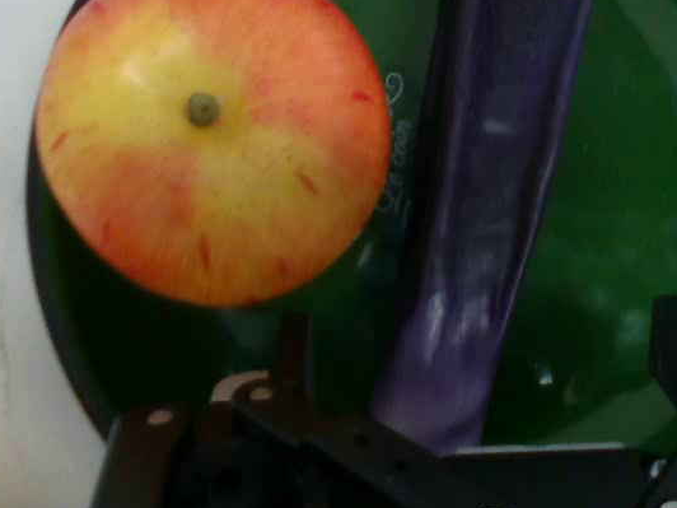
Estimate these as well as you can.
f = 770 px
In terms of depth, which comes first from the camera: the point at 493,278 or the point at 414,107?
The point at 493,278 is closer to the camera.
Work out how far the point at 41,406 is from the camera's viewpoint. [mm] Roughly is fine.
About 232 mm from the camera.
Is the distance from the camera to the point at 428,316 greater than the distance to the point at 638,149?
No
Guess how far the point at 97,338 is from the lens. [mm] Roughly is fine.
Depth: 208 mm.
Could you tell me how far apart the point at 97,338 and the point at 638,149 really are (mm)? Roughly is fine.
Looks like 165 mm.
How far off is the point at 578,359 from whoever took this picture (mm)? Roughly is fine.
Its depth is about 223 mm.
In the actual world, the point at 428,316 is how far from the point at 578,359 (mm)? Roughly is fine.
Best guess: 64 mm.
